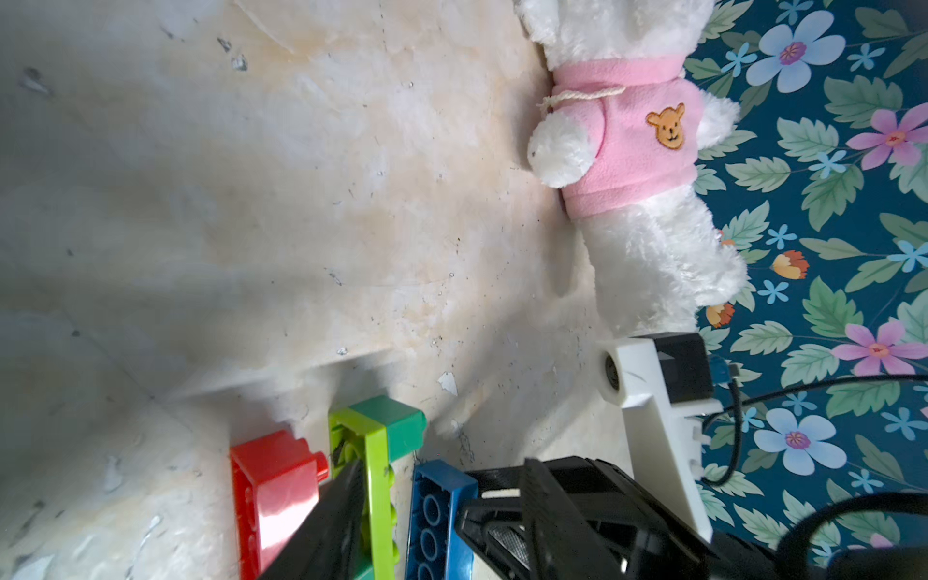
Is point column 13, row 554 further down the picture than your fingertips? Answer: Yes.
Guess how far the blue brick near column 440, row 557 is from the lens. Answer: 16.4 cm or so.
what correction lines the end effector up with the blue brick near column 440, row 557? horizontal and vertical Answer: The offset is 0.4 cm to the left and 9.9 cm down.
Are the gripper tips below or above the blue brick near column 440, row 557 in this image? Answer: The gripper tips appear above the blue brick near column 440, row 557 in the image.
